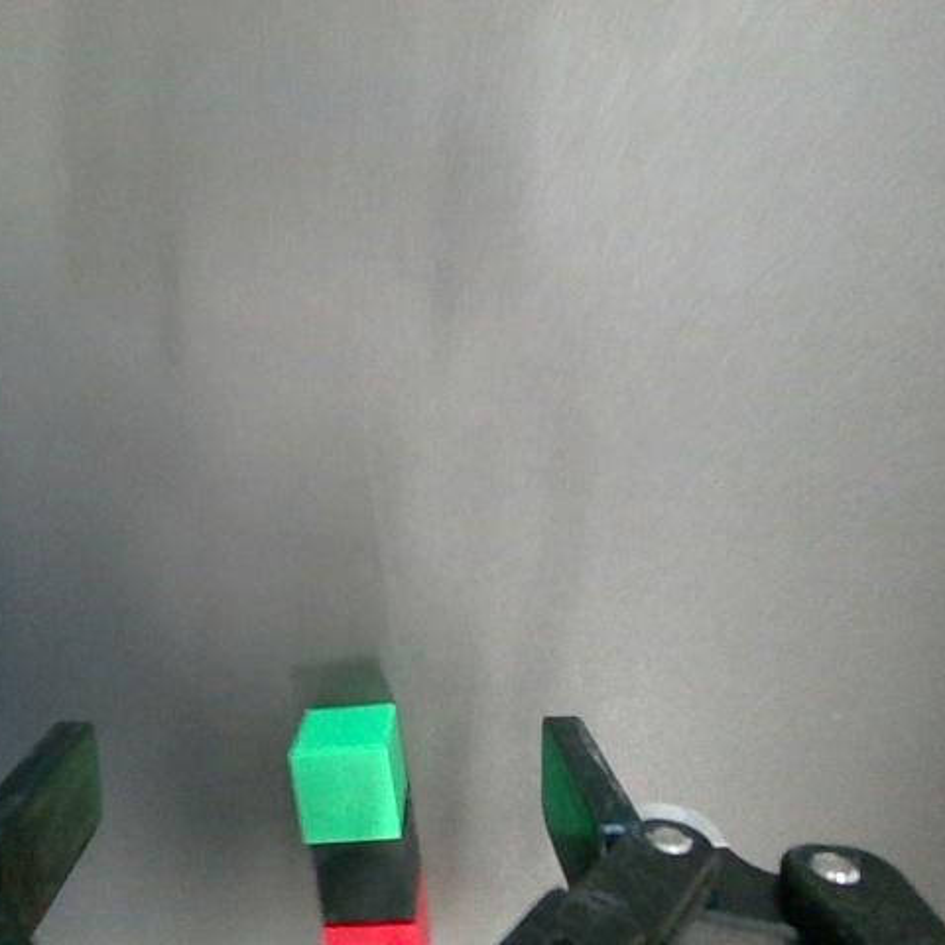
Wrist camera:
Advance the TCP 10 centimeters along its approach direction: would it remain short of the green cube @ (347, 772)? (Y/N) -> N
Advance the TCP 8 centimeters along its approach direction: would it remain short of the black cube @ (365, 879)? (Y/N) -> Y
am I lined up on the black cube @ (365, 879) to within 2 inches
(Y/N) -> N
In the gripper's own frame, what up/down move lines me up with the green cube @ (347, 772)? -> 4.0 centimeters down
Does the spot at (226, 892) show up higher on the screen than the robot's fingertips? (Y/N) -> N
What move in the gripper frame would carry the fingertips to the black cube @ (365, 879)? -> 0.8 centimeters right, 9.1 centimeters down, 10.2 centimeters forward
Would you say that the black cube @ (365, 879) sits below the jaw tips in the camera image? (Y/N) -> Y
